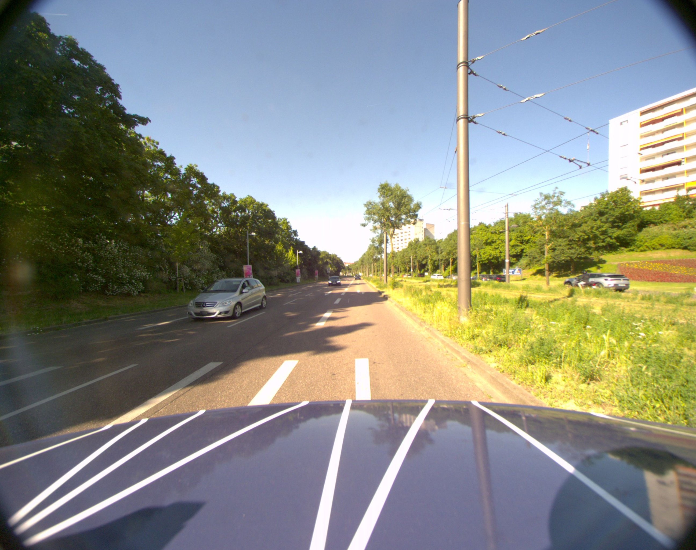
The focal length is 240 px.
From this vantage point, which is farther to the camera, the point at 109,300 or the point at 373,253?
the point at 373,253

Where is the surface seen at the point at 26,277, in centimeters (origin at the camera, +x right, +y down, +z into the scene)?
(-1535, -3, 1163)

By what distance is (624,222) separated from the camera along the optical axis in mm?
35692

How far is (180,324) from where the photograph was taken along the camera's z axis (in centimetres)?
932

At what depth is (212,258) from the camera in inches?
993

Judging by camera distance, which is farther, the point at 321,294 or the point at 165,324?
the point at 321,294

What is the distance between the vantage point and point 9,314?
9.57m

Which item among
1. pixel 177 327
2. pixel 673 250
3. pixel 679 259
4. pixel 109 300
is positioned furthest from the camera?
pixel 673 250

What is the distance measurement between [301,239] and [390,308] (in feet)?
172

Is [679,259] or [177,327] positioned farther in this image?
[679,259]

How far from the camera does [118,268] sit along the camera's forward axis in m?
15.0

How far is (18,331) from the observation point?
8.06m

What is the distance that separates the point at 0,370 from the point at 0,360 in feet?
3.88

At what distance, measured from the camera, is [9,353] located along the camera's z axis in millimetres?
6109

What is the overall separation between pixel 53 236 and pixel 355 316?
18410mm

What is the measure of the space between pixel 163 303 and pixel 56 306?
14.5 feet

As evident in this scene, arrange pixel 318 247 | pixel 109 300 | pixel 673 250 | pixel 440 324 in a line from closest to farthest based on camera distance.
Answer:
pixel 440 324
pixel 109 300
pixel 673 250
pixel 318 247

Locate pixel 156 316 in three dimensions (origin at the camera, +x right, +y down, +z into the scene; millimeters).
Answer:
(-9398, 1874, 11904)

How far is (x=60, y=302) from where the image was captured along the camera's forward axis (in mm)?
11519

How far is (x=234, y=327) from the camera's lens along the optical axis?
8.32 meters

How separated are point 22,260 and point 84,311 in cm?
382

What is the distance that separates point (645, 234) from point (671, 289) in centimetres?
1936

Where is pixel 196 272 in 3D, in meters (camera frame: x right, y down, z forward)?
(-14.27, -0.47, 22.79)
